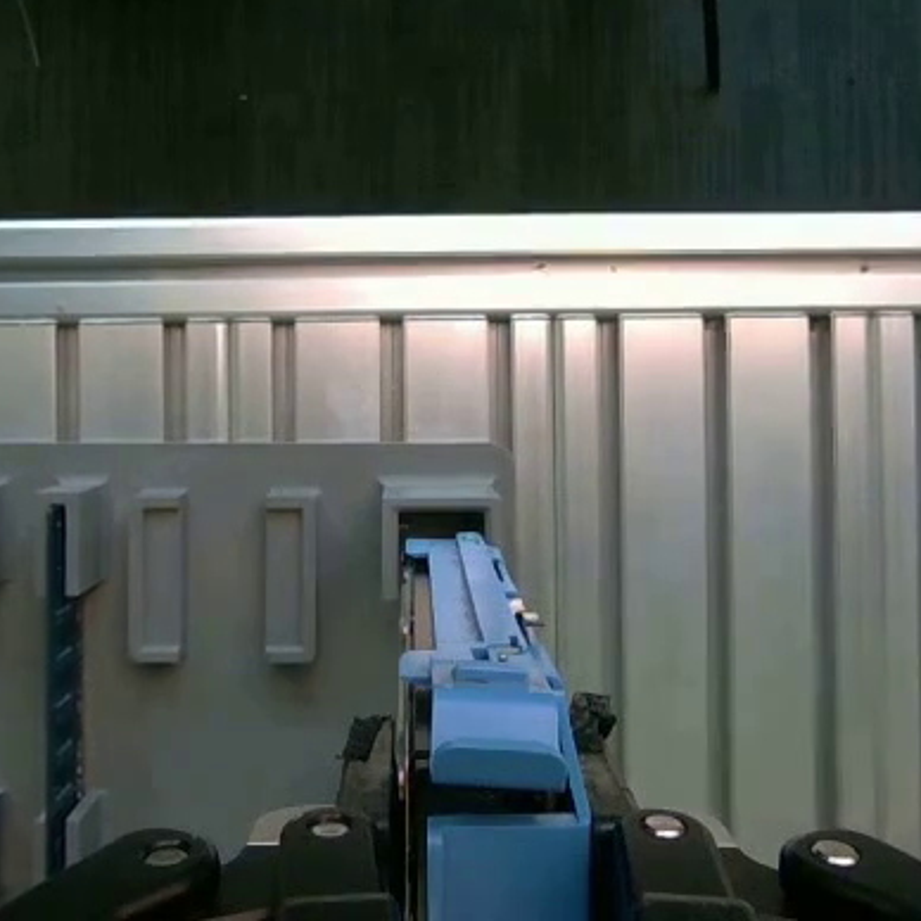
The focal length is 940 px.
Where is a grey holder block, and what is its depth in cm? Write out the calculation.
Pixel: (288, 506)
Endpoints: (290, 490), (290, 663)
Size in the image = 663 - 490 = 173 px
Physical size ~ 6.0 cm
Distance from the camera = focal length * physical size / size in the image = 940 * 6.0 / 173 = 32.6 cm
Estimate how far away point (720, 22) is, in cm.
118.5
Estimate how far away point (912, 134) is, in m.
1.19
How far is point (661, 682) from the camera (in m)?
0.34
